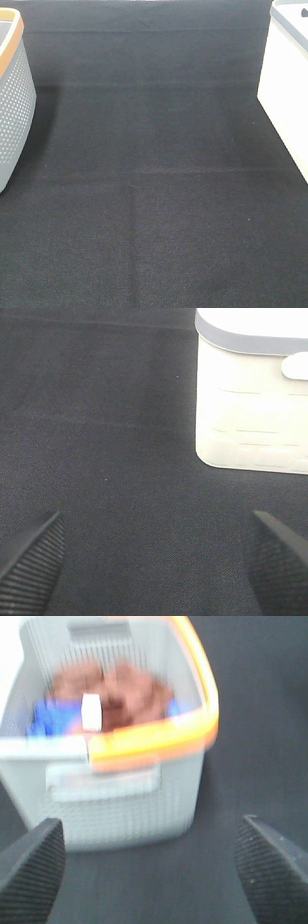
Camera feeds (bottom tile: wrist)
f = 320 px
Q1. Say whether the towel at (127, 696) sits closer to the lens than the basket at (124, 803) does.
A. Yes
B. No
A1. B. No

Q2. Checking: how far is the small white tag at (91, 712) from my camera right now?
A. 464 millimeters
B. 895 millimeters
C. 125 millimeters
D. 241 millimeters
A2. A. 464 millimeters

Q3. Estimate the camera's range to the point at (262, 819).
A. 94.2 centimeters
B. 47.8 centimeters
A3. B. 47.8 centimeters

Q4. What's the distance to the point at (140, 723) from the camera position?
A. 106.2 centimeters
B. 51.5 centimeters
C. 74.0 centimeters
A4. B. 51.5 centimeters

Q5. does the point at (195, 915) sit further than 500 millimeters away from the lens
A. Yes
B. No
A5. B. No

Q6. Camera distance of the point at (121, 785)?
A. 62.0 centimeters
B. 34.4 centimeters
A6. B. 34.4 centimeters

